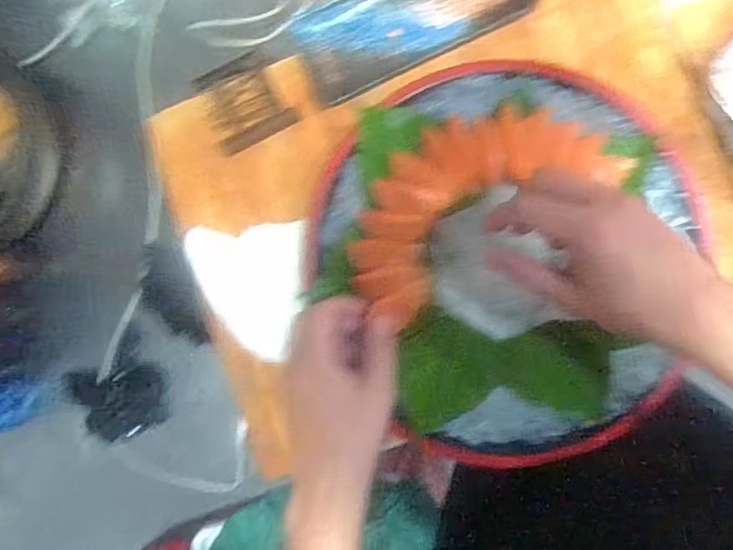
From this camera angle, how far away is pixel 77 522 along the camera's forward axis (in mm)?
954

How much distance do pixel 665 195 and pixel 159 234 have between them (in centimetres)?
49.9

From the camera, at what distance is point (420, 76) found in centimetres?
45.6

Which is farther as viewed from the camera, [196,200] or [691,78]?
[196,200]

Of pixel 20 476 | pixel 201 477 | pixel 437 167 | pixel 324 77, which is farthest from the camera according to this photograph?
pixel 20 476

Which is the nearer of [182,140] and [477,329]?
[477,329]

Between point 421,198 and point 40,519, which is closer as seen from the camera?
point 421,198

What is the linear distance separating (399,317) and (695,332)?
20.9 cm

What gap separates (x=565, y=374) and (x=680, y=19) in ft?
1.032

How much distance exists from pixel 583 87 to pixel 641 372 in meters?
0.226

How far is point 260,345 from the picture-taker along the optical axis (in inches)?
20.58

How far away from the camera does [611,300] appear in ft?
0.976

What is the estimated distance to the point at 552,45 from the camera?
0.450m

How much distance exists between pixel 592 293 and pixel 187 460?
0.518 metres

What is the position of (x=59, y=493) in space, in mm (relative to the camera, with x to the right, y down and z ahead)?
(-477, 342, 915)

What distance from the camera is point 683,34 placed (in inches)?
16.72

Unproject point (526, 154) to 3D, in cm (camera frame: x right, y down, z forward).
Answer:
(12.0, -9.0, 38.9)

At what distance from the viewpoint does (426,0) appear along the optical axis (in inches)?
18.73

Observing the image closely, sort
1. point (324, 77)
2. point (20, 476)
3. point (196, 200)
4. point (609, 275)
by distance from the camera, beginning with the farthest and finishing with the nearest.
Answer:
point (20, 476) > point (196, 200) > point (324, 77) > point (609, 275)

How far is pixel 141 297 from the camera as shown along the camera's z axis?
0.605 m

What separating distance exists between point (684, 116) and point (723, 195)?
0.251 ft

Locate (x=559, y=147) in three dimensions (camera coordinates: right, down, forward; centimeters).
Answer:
(14.5, -9.5, 38.8)

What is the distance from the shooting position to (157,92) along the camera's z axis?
0.587 m
